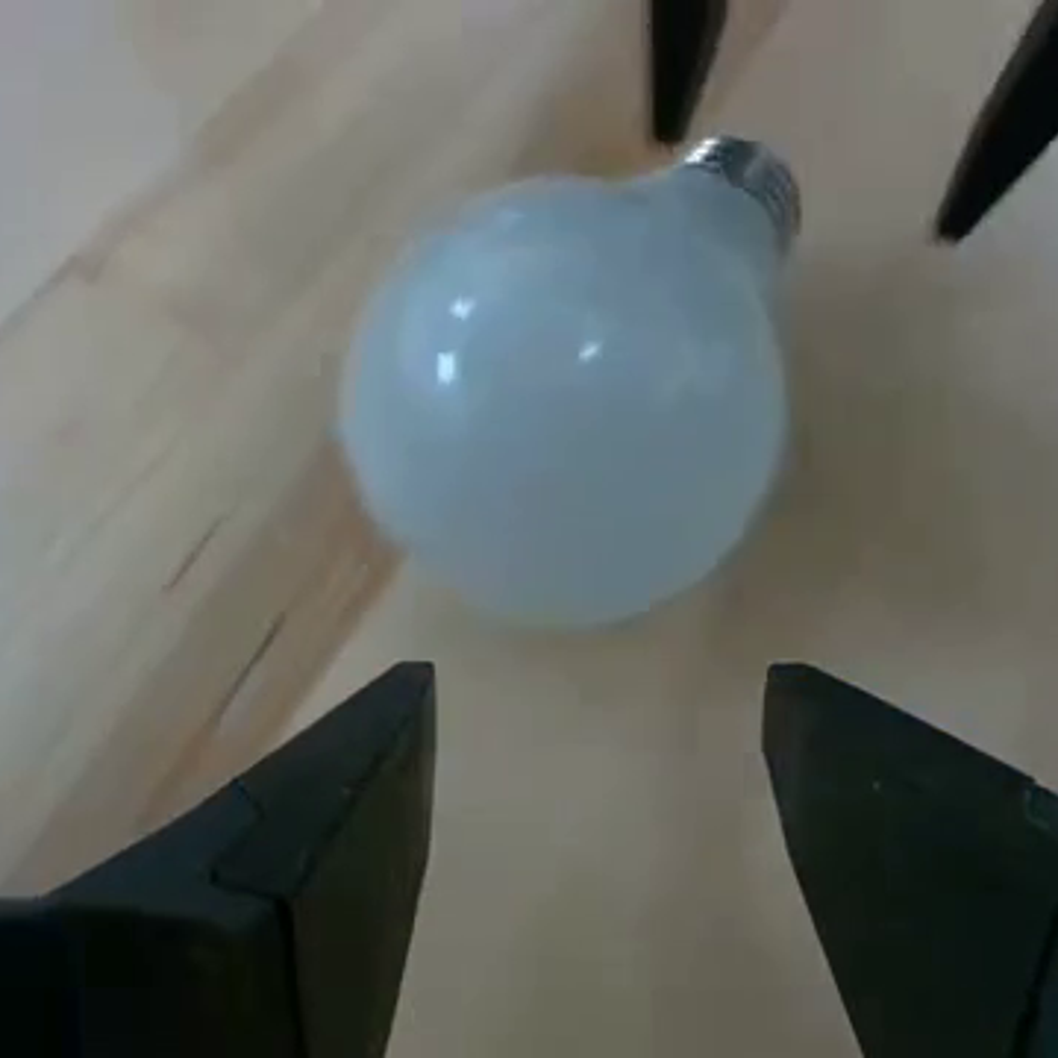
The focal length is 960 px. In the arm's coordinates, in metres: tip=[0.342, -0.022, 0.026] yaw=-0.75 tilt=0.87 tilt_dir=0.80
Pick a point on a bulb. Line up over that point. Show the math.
Bulb: at (562, 407)
Where the gripper would land: (584, 777)
Offset right in the image ≈ -0.005 m
Offset up in the image ≈ 0.027 m
Image right, in the arm's axes = (cos(yaw), sin(yaw)) = (cos(-0.75), sin(-0.75)) = (0.732, -0.682)
Image up, in the arm's axes = (-sin(yaw), cos(yaw)) = (0.682, 0.732)
Move = offset right × image right + offset up × image up = -0.005 × (0.732, -0.682) + 0.027 × (0.682, 0.732) = (0.015, 0.023) m
Target = tip + move = (0.342, -0.022) + (0.015, 0.023) = (0.357, 0.001) m
Length of the move = √(0.015² + 0.023²) = 0.027 m
Lined up before the move (within 0.02 m)? 0.027 ≥ 0.02, so no
